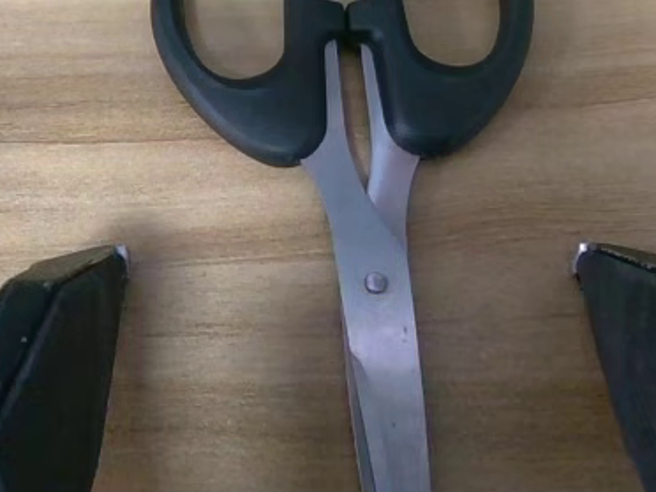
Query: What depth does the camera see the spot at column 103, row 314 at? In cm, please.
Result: Around 8.6 centimetres.
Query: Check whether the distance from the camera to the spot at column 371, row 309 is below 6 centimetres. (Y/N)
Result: N
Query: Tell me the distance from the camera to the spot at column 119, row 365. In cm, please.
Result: Estimated at 10.4 centimetres.
